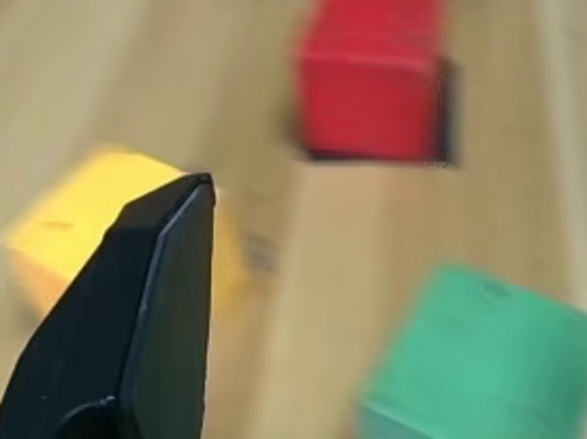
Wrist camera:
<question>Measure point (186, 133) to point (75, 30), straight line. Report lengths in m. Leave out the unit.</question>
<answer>0.084</answer>
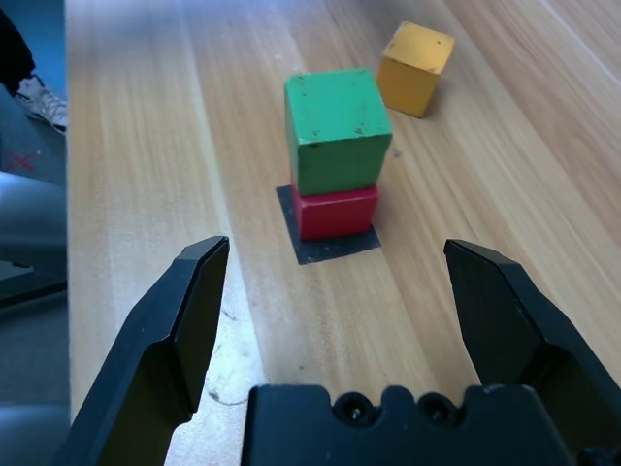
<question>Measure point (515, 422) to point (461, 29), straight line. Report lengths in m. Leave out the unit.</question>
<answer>0.343</answer>
